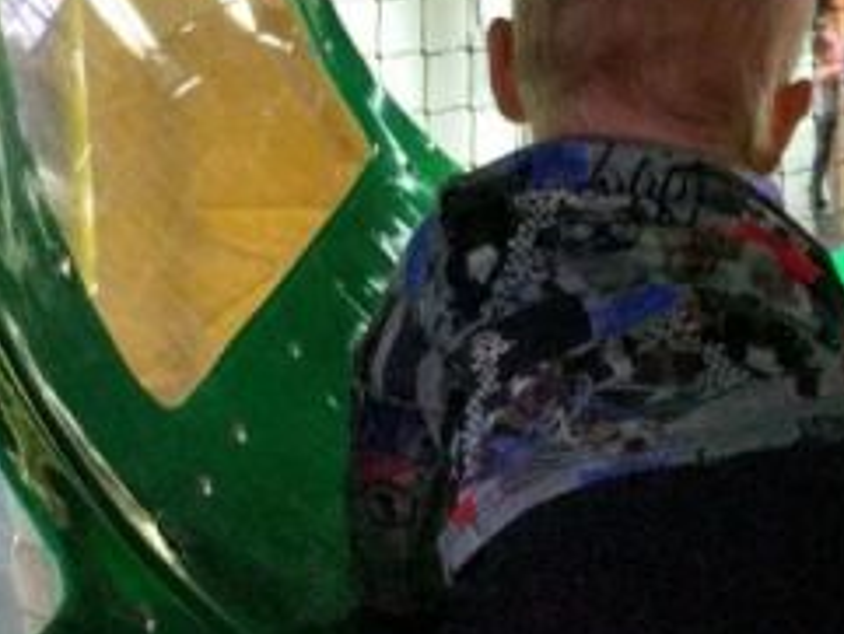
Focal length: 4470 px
> Please report the distance between the lens and the toddler seen at <698, 551>. In meters, please.
Somewhere near 1.5 meters.
> At what distance from the camera does the patterned shirt seen at <590, 348> appear in meters?
Looks like 1.6 meters.
> Estimate the distance from the camera to the spot at pixel <793, 443>. In meters, please.
1.6 meters, roughly.
> Depth estimate for the spot at pixel <530, 411>, please. In meters, please.
About 1.6 meters.
> camera to the spot at pixel <709, 120> distance pls
In meters, please.
Maybe 1.7 meters.
> Find the distance between the spot at pixel <562, 474> and the camera. In meters, please.
Roughly 1.6 meters from the viewpoint.
